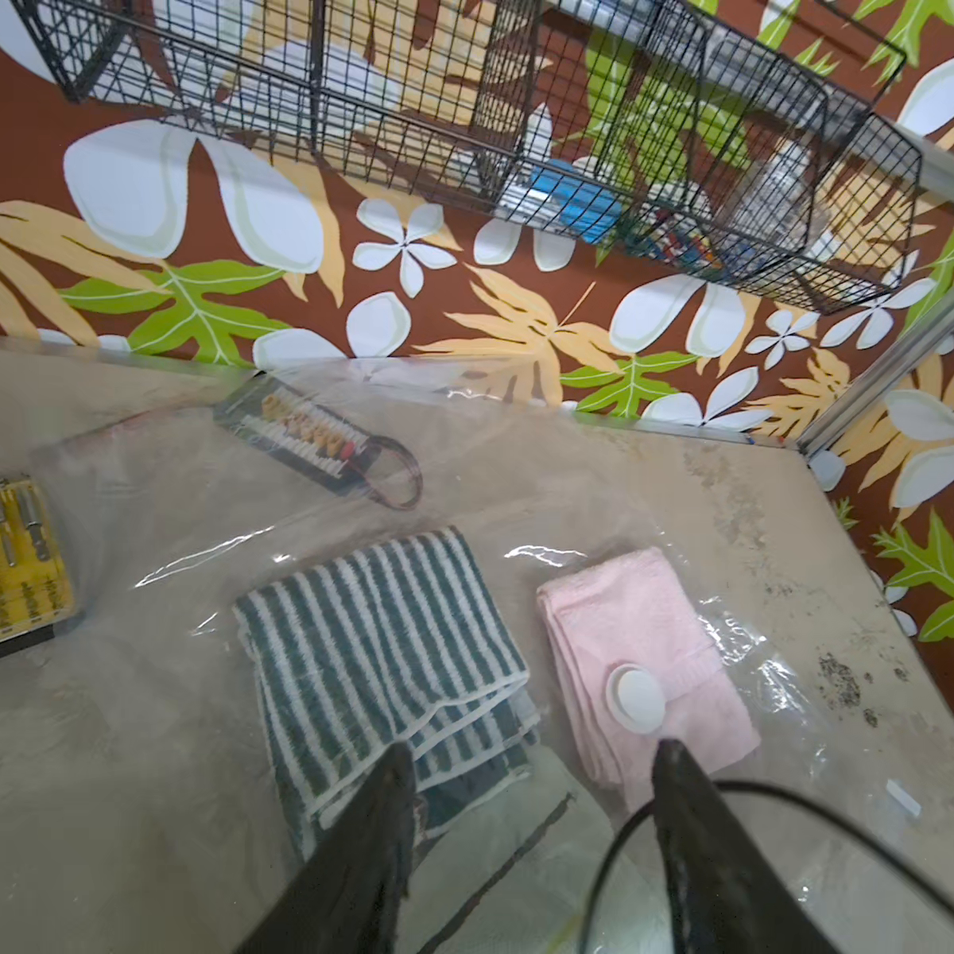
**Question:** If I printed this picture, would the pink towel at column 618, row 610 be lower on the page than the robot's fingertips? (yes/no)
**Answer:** no

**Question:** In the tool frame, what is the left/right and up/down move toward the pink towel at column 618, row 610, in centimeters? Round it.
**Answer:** right: 7 centimeters and down: 25 centimeters

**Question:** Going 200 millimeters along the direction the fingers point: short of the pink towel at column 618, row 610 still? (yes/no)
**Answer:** yes

